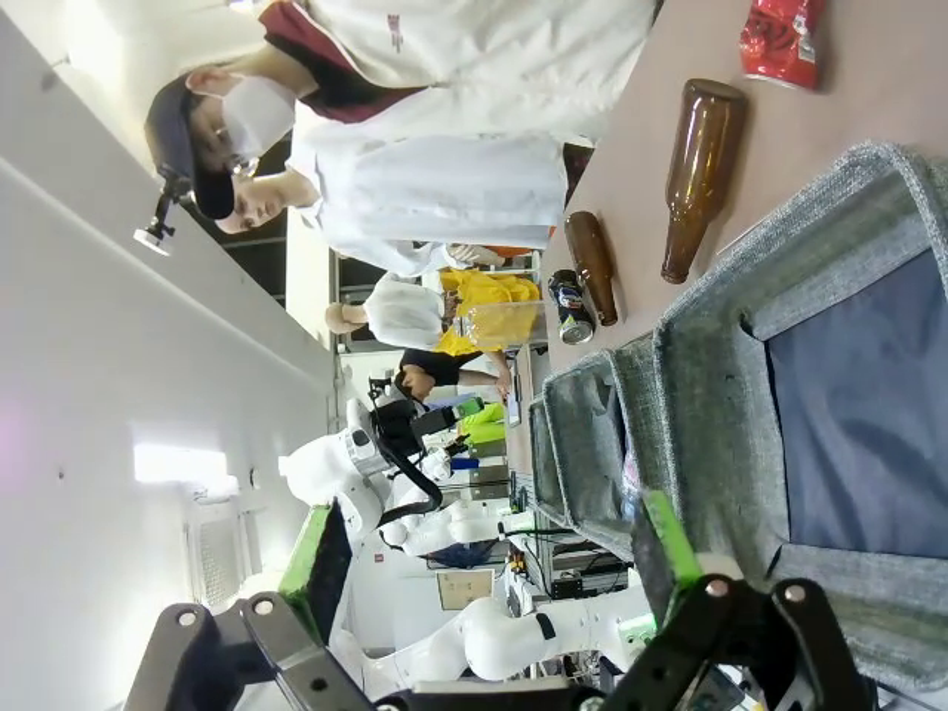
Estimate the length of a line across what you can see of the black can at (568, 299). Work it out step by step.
True span: about 13.3 cm
Edge pixels: (562, 269), (579, 343)
Span in the image = sqrt((579 - 562)^2 + (343 - 269)^2) = 76 px
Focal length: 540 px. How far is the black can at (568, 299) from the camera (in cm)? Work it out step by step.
Distance from the camera = focal length * true span / span in the image = 540 * 13.3 / 76 = 94.5 cm
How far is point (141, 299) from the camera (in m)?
2.353
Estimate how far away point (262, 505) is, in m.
3.505
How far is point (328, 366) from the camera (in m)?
5.357
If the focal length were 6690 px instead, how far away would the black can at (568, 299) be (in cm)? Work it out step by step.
Distance from the camera = focal length * true span / span in the image = 6690 * 13.3 / 76 = 1170.8 cm
